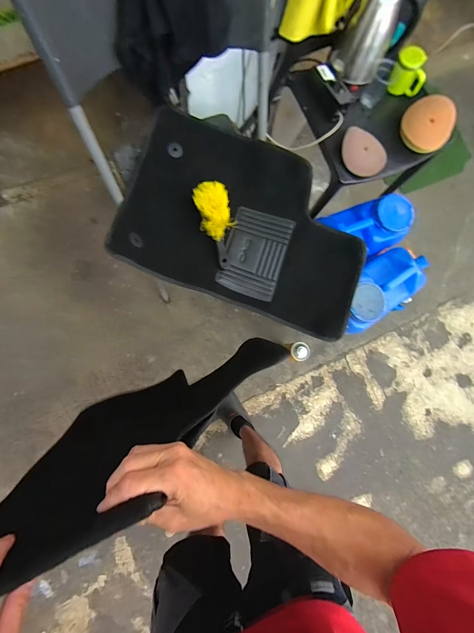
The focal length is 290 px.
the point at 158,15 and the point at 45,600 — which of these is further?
the point at 45,600

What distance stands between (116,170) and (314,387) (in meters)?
1.015

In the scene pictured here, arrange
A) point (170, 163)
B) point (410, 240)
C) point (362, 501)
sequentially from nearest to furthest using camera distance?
point (170, 163), point (362, 501), point (410, 240)

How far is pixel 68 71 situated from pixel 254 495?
754 mm

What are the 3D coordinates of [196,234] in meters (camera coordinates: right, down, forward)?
(-0.126, -0.257, 0.923)

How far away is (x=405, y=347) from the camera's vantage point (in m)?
1.248

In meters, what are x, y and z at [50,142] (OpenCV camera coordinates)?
(-0.727, -0.678, 1.143)

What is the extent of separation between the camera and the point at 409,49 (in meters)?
0.807

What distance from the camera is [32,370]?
3.441ft

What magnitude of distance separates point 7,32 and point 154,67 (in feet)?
1.469

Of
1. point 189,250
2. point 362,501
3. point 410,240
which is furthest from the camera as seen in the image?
point 410,240

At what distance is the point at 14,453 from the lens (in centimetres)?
99.3

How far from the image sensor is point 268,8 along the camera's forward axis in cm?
58.2

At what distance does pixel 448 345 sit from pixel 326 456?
2.341 feet

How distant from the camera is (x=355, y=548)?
12.60 inches

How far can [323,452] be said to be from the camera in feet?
3.811

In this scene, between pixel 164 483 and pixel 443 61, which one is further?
pixel 443 61

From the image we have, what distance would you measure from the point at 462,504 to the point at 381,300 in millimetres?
1039

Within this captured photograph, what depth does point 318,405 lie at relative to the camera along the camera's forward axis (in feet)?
3.881

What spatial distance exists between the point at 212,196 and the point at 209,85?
44.3 cm

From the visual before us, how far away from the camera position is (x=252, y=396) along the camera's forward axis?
45.29 inches

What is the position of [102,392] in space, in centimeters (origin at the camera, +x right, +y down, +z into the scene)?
(-48.9, 27.8, 107.0)

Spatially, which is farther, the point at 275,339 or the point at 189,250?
the point at 275,339
